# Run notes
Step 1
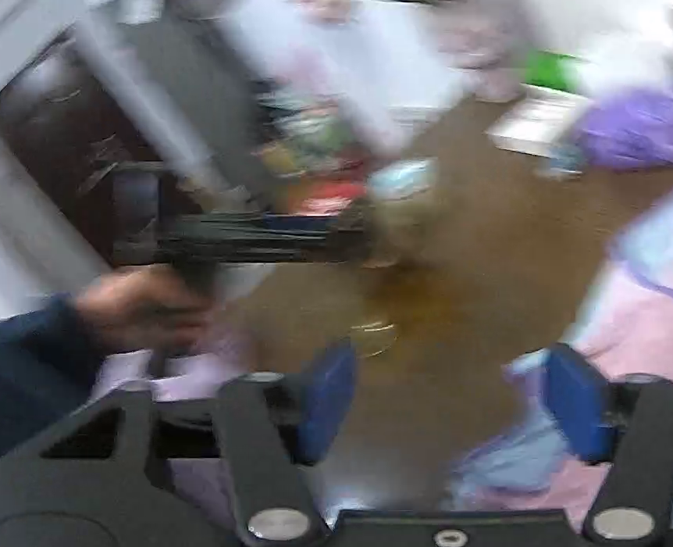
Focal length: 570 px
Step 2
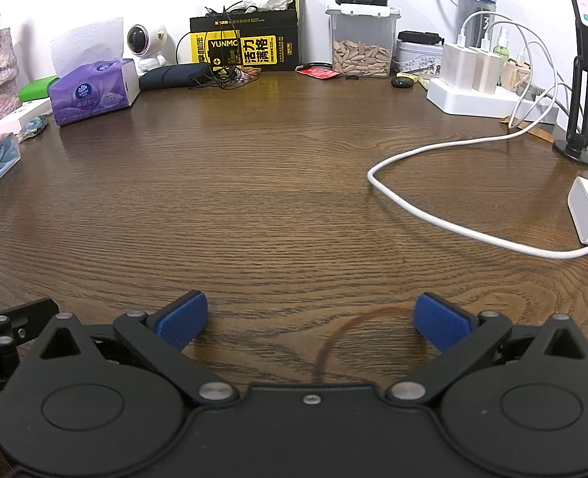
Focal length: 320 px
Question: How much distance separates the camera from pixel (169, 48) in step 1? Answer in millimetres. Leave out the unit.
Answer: 2673

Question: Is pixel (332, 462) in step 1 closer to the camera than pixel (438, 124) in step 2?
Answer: no

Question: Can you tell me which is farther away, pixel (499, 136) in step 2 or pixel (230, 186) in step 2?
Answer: pixel (499, 136) in step 2

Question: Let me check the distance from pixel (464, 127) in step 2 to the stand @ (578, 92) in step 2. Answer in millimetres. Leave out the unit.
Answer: 156

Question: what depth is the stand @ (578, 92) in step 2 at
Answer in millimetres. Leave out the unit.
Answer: 235

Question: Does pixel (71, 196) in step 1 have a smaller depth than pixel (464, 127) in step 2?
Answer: no

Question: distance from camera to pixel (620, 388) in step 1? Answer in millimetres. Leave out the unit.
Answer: 88

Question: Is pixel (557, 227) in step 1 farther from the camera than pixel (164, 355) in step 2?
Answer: yes

